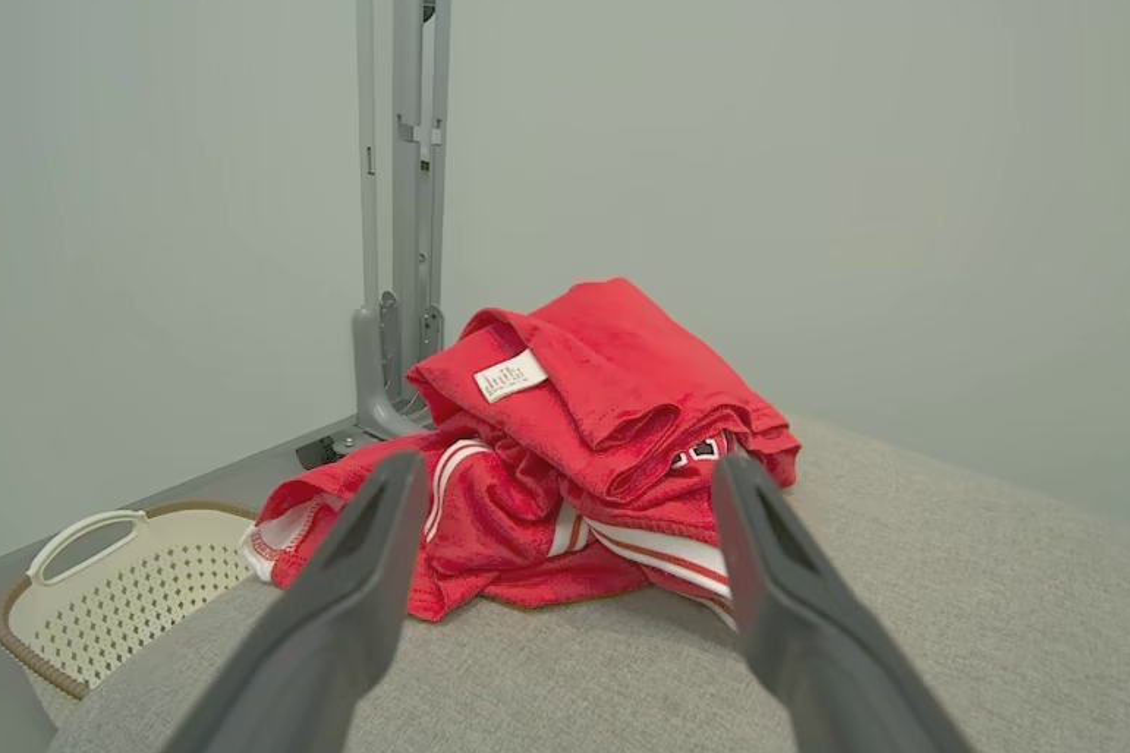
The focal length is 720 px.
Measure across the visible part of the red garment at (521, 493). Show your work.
True span ~ 13.8 cm
Opposite edges: (521, 315), (521, 605)
Span in the image = 605 - 315 = 290 px
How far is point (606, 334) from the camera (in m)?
0.355
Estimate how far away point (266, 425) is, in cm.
98.4
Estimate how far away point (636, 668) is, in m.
0.298
